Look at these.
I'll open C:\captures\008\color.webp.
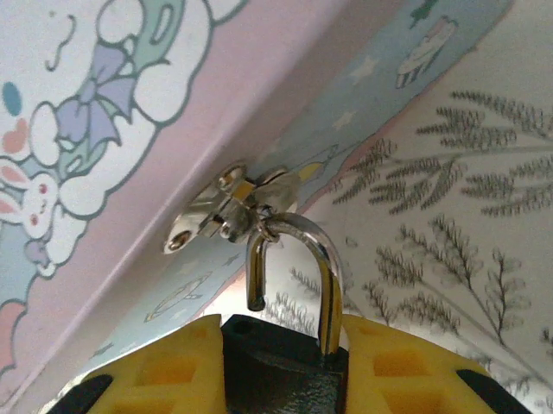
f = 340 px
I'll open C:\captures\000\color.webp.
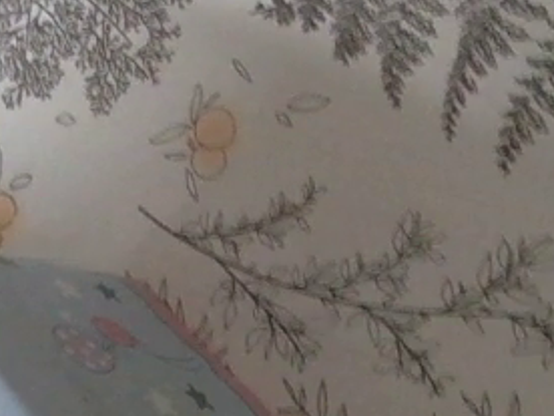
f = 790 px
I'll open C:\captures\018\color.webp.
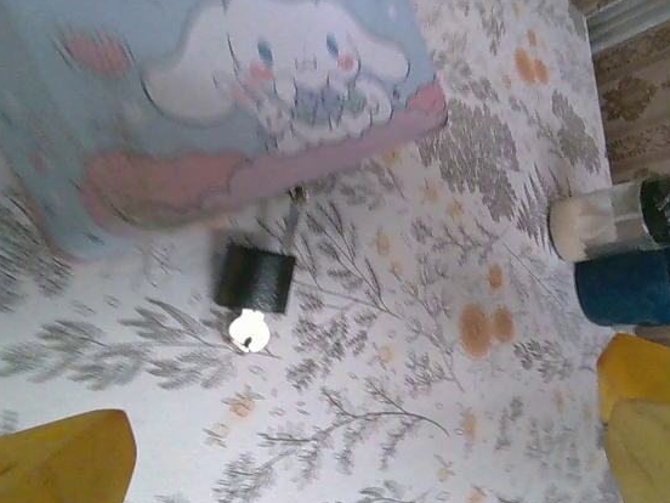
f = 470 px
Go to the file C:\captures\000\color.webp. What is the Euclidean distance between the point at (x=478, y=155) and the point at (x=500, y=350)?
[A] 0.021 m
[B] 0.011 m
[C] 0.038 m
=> C
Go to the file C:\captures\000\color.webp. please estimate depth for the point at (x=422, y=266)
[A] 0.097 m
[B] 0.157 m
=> B
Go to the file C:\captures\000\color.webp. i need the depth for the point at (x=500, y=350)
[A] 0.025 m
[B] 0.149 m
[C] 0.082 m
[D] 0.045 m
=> B
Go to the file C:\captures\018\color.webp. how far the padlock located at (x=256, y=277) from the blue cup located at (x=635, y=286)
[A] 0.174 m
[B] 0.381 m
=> B
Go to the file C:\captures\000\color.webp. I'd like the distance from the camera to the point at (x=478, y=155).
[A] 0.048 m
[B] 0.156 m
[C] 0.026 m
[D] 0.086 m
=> B
